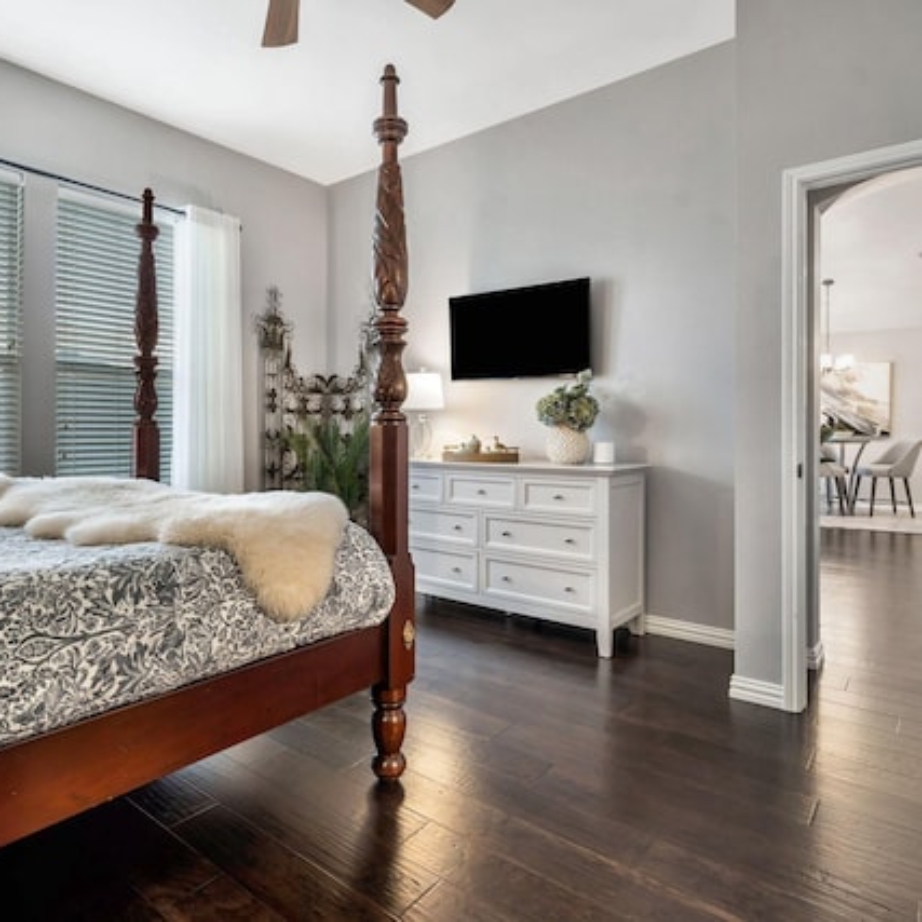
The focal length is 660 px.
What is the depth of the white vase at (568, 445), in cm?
344.9
